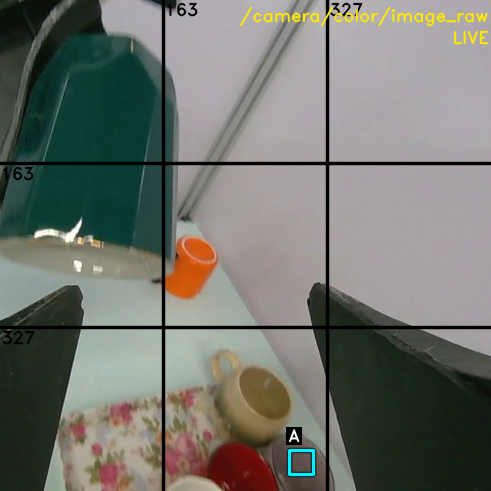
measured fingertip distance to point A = 44.7 centimetres.
